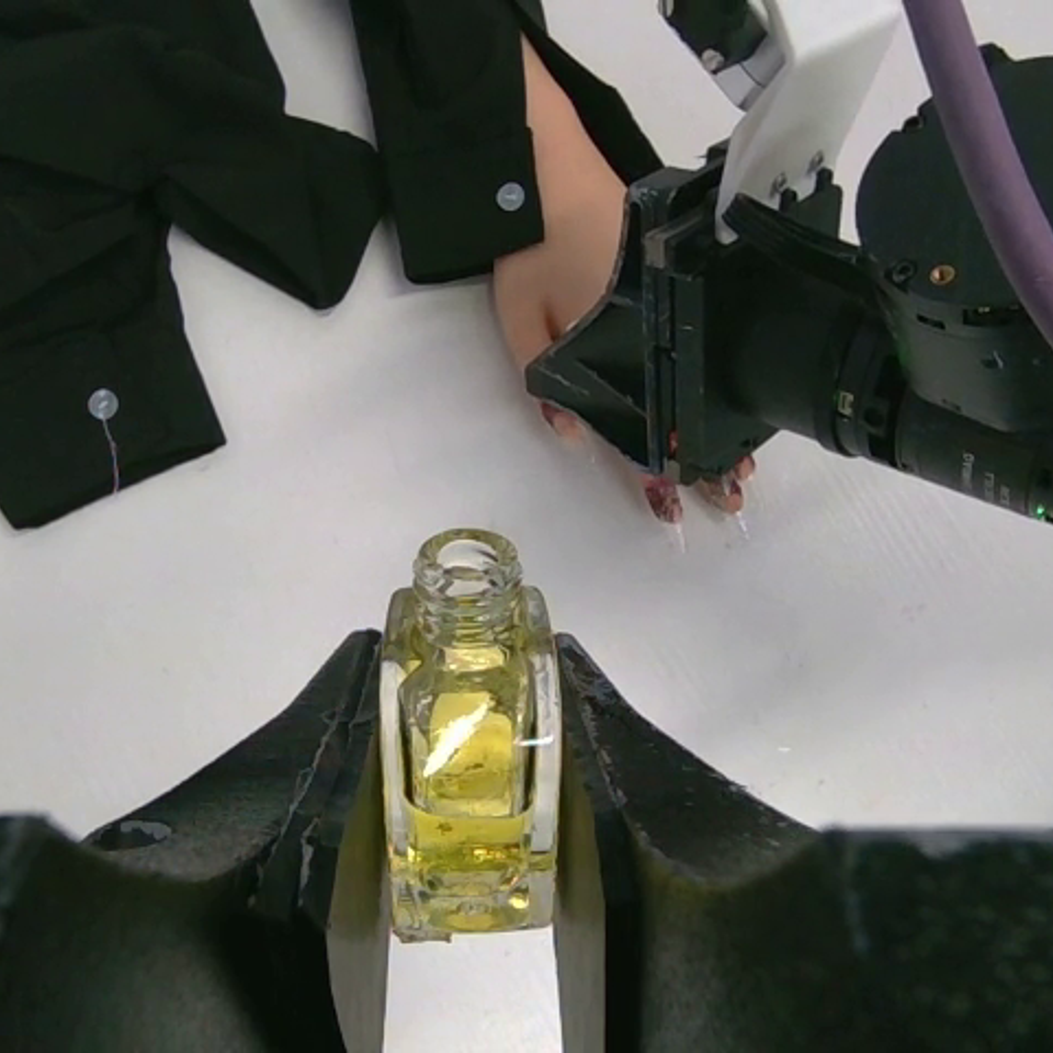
If I tell someone to run a cable straight from the camera to one object, which needs more cable, the polish bottle at pixel (468, 648) or the cuff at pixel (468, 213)?
a. the cuff
b. the polish bottle

a.

If an ultrasonic sensor beside the lens pinged both, which echo would return first: the cuff or the polish bottle at pixel (468, 648)?
a. the polish bottle
b. the cuff

a.

With pixel rows counted downward from the top edge, which has the smaller row number, the polish bottle at pixel (468, 648) or the cuff?
a. the polish bottle
b. the cuff

b.

